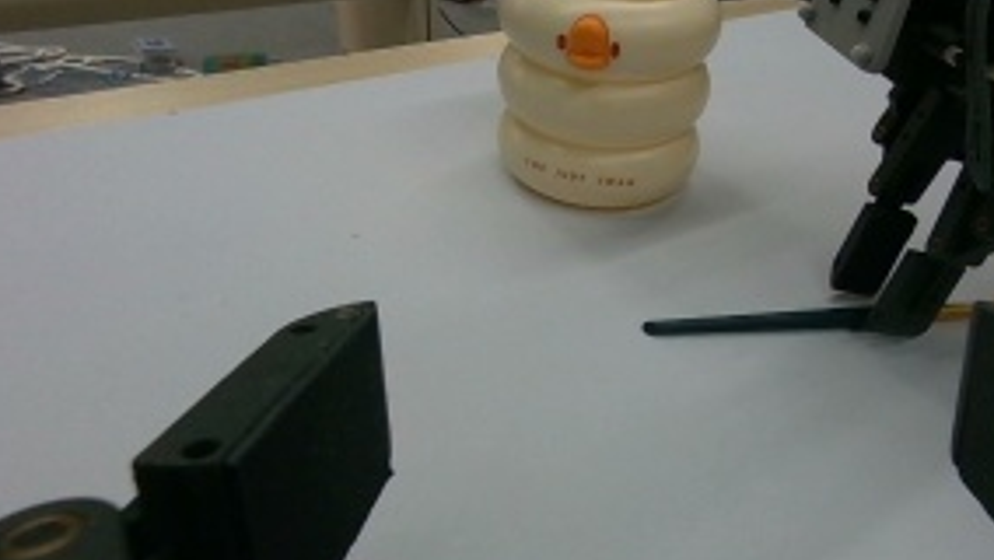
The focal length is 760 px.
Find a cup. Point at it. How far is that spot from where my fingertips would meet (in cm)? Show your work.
Where the fingertips would meet: pixel (676, 341), depth ≈ 11.4 cm
Cup: pixel (610, 15), depth ≈ 31.1 cm
Ahead = object depth - fingertip depth = 31.1 - 11.4 = 19.7 cm
Right of the fingertips ≈ -1.0 cm
Down from the fingertips ≈ -12.0 cm
Straight-line distance = √(ahead² + right² + down²) = √(19.7² + (-1.0)² + (-12.0)²) = 23.1 cm
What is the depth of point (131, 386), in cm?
25.4
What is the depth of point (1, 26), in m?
1.36
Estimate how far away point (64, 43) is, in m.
2.08
